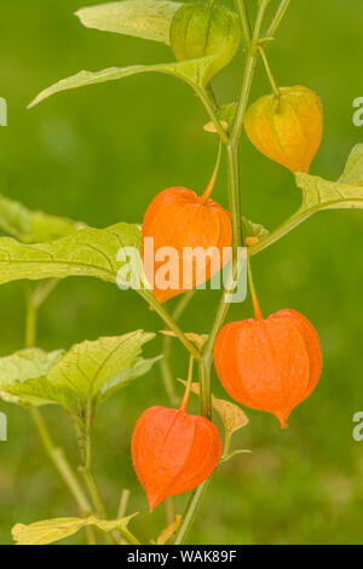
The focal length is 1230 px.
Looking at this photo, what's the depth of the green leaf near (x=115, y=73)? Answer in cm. 50.5 cm.
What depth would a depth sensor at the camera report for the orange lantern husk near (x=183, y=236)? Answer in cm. 54.6 cm.
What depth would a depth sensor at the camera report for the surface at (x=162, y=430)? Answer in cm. 56.0 cm.
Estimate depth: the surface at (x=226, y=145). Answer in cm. 56.2 cm.
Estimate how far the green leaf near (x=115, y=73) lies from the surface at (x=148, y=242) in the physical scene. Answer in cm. 8.8 cm.
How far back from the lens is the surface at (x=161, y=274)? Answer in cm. 56.2 cm.
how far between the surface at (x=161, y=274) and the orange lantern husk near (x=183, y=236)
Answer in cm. 2.5 cm.
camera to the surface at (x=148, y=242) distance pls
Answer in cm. 55.9 cm.
